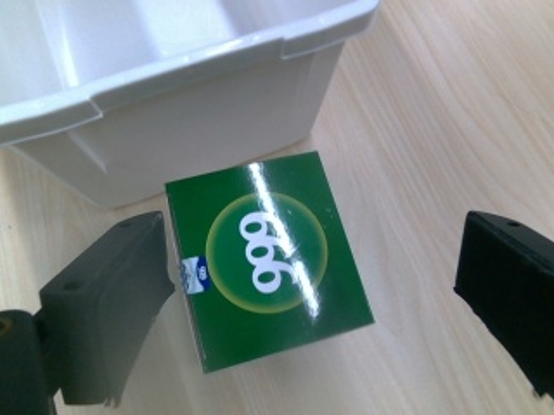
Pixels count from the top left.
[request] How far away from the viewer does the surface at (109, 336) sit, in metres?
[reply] about 0.069 m
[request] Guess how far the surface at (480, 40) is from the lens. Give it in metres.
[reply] about 0.314 m
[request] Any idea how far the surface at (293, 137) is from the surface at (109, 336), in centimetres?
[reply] about 20.2 cm
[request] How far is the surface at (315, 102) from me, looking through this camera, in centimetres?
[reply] about 21.7 cm
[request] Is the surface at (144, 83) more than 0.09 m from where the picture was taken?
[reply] yes
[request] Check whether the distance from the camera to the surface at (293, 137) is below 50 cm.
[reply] yes
